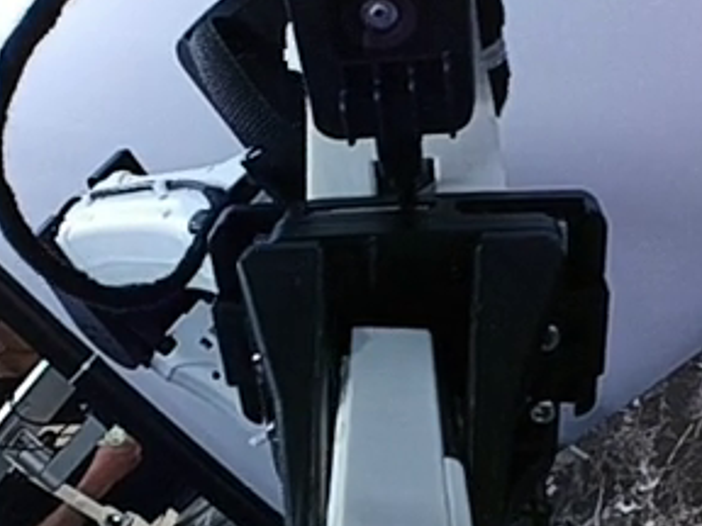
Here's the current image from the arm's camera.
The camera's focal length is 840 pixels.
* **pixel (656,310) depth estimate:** 0.717 m
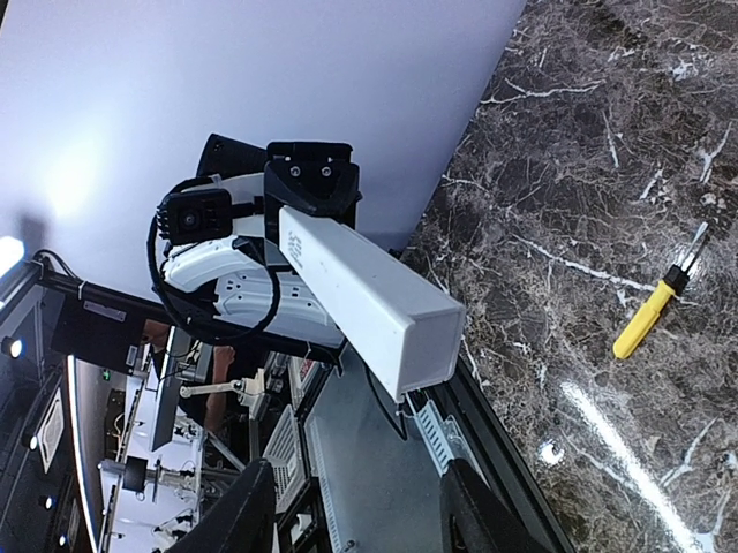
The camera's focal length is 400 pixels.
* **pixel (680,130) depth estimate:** 0.288 m
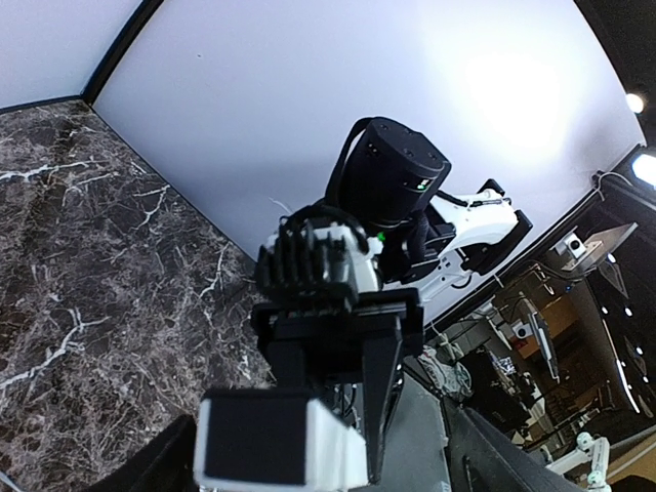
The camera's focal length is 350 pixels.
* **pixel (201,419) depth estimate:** 0.072 m
